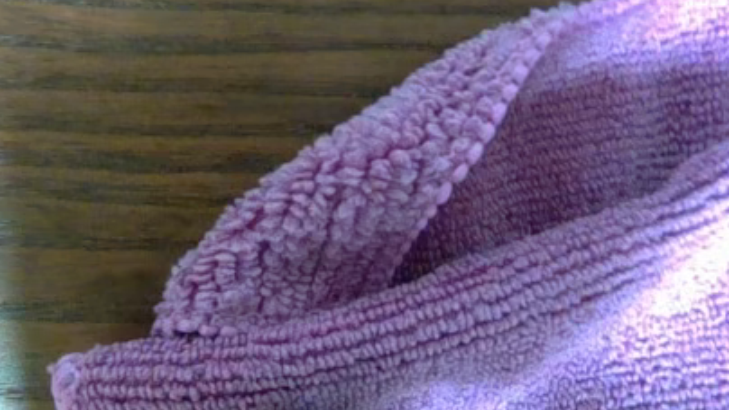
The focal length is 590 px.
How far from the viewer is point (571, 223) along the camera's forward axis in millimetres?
92

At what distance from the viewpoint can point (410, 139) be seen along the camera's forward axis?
0.085 metres

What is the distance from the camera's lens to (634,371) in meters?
0.093

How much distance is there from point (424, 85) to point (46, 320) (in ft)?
0.217

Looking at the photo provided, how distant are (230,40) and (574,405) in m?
0.075

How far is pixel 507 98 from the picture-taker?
0.089 metres

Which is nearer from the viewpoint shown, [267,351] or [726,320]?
[267,351]

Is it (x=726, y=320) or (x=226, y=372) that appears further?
(x=726, y=320)

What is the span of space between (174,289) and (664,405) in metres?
0.077

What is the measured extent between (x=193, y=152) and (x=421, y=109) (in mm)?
34

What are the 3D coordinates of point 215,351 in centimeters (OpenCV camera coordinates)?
(-2.0, 1.9, 7.5)

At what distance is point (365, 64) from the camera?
0.297 feet

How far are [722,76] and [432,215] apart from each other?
5.6 cm

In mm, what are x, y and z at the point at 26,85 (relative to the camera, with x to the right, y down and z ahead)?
(-47, -16, 78)

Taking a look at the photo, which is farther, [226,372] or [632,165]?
[632,165]

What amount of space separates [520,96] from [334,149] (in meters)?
0.031

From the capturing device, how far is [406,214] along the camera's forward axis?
8.5 centimetres

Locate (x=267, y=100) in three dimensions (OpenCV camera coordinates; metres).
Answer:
(-0.014, -0.015, 0.087)

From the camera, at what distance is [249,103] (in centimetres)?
8.6

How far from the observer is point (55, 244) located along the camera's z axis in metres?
0.081

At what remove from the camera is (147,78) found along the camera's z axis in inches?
3.24
